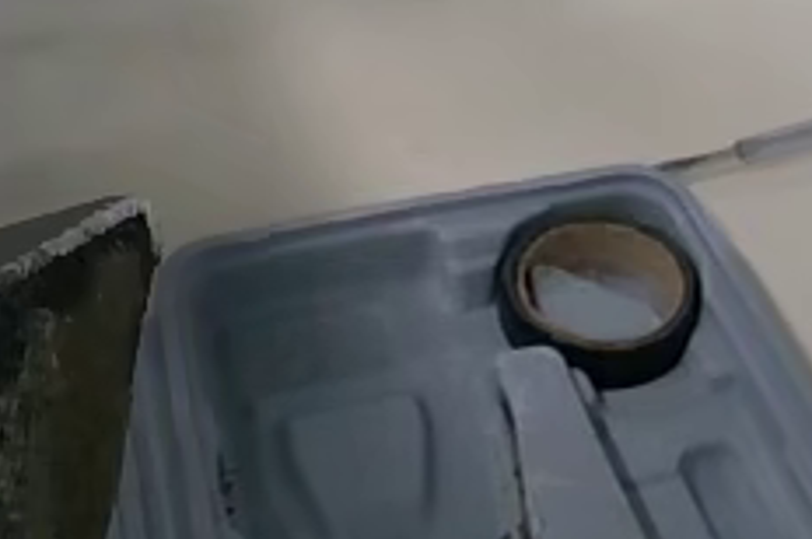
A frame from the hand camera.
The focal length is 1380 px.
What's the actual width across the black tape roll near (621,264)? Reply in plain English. roughly 4.4 centimeters
